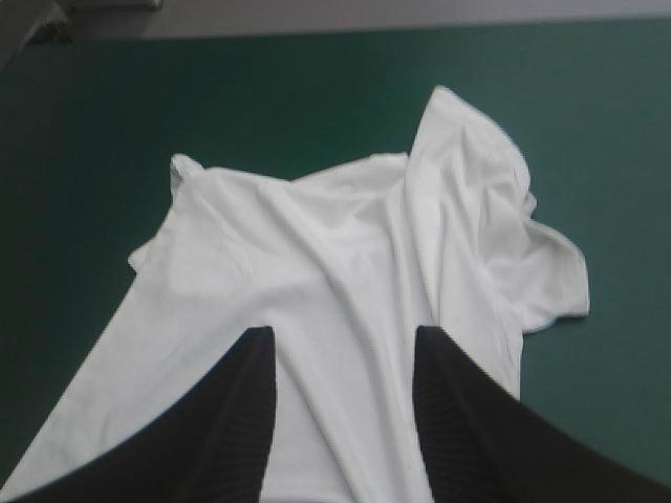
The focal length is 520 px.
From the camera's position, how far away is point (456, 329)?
1.562 feet

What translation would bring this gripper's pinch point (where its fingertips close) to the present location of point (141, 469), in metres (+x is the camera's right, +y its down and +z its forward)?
(-0.026, -0.001, -0.056)

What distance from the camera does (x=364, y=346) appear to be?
1.610ft

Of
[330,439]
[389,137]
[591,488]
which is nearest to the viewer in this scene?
[591,488]

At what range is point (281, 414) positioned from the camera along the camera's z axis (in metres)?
0.470

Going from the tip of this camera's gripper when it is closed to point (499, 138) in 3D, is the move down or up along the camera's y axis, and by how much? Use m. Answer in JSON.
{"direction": "up", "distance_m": 0.131}

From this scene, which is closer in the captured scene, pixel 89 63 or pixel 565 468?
pixel 565 468

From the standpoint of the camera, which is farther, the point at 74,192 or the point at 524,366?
the point at 74,192

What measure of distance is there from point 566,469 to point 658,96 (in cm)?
62.6

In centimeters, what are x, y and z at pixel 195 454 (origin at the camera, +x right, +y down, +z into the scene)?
(-1.9, 3.1, 7.0)

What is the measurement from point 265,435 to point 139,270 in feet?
1.675

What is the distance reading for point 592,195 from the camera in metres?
0.527

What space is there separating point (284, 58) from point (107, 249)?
361mm

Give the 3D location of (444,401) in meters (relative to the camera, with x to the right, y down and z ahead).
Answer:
(0.019, 0.031, 0.093)

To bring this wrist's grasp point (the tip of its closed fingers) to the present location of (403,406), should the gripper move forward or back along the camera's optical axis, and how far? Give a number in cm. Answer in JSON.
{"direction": "forward", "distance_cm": 33.2}

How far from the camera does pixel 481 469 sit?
0.070 meters

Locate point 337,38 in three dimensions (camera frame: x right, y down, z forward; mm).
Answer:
(3, -273, 750)

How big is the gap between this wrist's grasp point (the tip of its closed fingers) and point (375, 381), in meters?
0.365

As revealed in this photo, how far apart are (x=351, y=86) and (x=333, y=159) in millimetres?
125

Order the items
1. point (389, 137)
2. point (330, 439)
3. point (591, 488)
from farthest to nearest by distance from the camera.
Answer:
1. point (389, 137)
2. point (330, 439)
3. point (591, 488)

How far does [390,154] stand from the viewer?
60.9 cm

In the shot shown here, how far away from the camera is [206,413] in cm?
8.2

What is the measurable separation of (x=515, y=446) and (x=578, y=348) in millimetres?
432

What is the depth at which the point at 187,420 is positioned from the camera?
8.0cm

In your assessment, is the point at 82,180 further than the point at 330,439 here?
Yes

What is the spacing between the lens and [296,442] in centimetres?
45.5

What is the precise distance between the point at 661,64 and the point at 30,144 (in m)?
0.841
